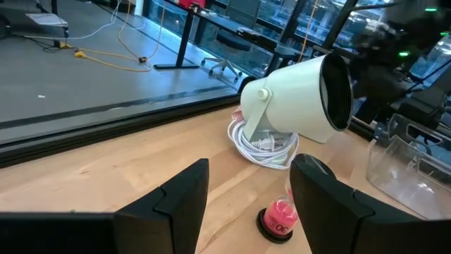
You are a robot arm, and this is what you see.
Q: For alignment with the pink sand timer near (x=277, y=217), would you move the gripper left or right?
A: right
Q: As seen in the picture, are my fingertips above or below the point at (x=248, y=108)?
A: below
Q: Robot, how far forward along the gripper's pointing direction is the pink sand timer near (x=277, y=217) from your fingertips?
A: approximately 114 mm
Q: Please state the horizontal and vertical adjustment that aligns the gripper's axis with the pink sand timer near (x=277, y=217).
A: right by 46 mm, then down by 128 mm
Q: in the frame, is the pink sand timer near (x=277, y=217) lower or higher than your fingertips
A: lower
